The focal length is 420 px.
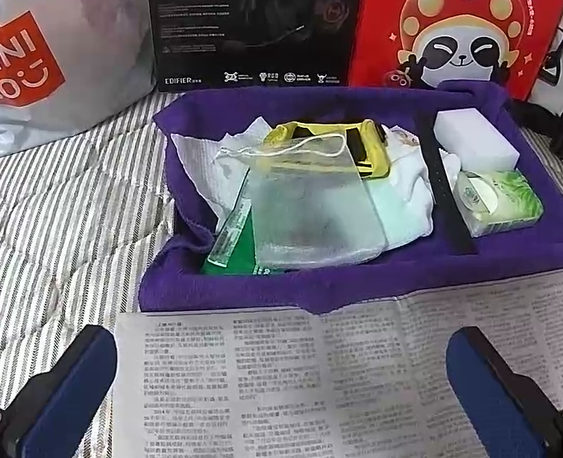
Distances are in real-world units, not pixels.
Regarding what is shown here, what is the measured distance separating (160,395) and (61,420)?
17.1cm

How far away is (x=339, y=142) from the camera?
1.055 ft

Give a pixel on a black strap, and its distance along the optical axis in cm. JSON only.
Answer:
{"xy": [447, 189], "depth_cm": 32.6}

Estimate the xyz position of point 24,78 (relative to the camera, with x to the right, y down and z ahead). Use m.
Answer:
(-0.218, -0.125, 0.292)

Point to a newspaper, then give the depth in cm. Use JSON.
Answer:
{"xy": [344, 450], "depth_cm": 22.1}

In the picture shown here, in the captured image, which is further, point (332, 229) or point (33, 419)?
point (332, 229)

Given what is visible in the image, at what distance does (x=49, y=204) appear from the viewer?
0.329 meters

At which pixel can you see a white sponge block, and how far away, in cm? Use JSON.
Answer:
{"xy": [478, 137], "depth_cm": 35.8}

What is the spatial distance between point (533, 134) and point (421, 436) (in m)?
0.387

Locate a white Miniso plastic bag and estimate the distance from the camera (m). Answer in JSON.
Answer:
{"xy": [7, 10], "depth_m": 0.232}

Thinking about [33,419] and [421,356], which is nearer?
[33,419]

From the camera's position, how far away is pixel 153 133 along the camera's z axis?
0.391m

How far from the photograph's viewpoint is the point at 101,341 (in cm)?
10.0

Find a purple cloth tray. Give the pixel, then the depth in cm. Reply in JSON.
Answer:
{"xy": [358, 279], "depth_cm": 26.2}

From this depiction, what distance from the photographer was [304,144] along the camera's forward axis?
0.325 metres

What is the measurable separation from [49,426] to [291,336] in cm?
20.5

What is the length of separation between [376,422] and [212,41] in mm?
366

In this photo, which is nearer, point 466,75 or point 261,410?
point 261,410

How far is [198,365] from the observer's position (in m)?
0.249

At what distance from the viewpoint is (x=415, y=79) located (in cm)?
41.6

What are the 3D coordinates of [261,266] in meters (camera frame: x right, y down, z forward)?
(-0.013, 0.025, 0.282)

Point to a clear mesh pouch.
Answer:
[316,209]

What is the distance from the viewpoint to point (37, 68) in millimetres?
292
